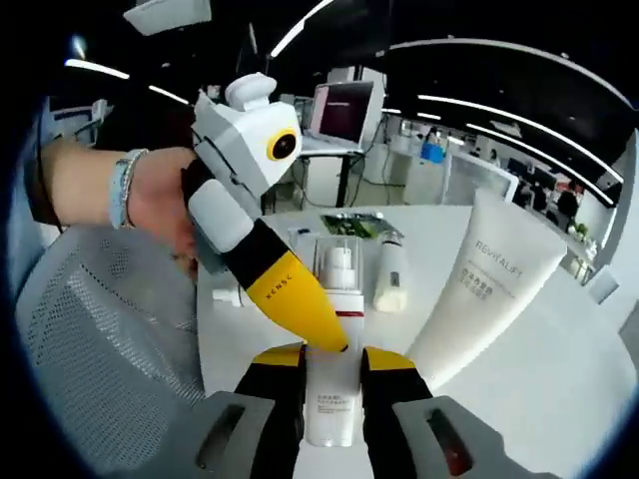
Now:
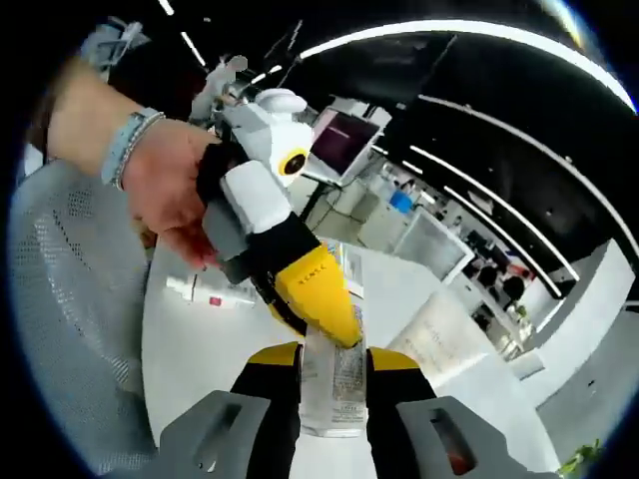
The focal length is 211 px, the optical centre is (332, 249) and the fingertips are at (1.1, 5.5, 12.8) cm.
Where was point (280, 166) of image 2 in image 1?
[267, 151]
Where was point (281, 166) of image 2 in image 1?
[268, 151]
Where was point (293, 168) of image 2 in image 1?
[284, 151]
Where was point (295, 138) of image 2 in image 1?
[274, 120]
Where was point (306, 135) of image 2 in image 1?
[287, 113]
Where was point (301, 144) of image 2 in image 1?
[284, 124]
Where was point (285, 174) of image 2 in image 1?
[275, 159]
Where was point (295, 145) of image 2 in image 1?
[277, 127]
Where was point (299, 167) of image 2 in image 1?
[290, 148]
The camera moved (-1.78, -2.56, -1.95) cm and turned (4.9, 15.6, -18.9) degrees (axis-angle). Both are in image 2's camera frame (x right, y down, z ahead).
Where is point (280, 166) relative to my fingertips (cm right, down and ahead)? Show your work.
In image 1: (267, 151)
Lens distortion: too large to triangulate
Estimated depth ≈ 14.8 cm
Right of the camera ≈ -4.0 cm
Down from the camera ≈ -6.3 cm
From the fingertips = (right, down, depth) - fingertips = (-4.0, -6.3, 14.8) - (1.1, 5.5, 12.8) = (-5.1, -11.8, 2.0) cm
Would the fingertips close on that exact spot? no
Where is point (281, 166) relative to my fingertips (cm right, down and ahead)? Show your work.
In image 1: (268, 151)
Lens distortion: too large to triangulate
Estimated depth ≈ 14.8 cm
Right of the camera ≈ -3.9 cm
Down from the camera ≈ -6.3 cm
From the fingertips = (right, down, depth) - fingertips = (-3.9, -6.3, 14.8) - (1.1, 5.5, 12.8) = (-5.0, -11.8, 2.0) cm
Would the fingertips close on that exact spot? no
